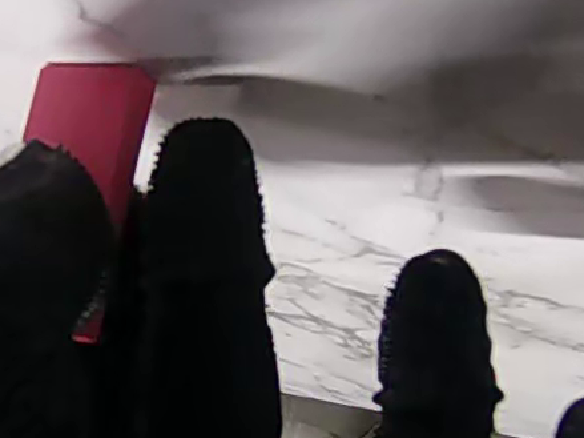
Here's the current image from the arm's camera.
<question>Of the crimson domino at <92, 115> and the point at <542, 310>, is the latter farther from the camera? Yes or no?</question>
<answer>Yes</answer>
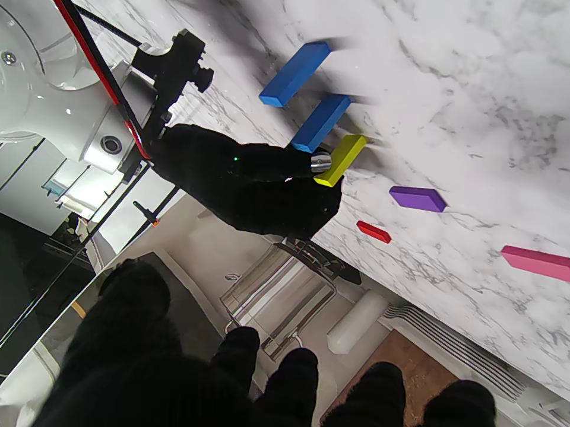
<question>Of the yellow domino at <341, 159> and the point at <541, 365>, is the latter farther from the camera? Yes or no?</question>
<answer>Yes</answer>
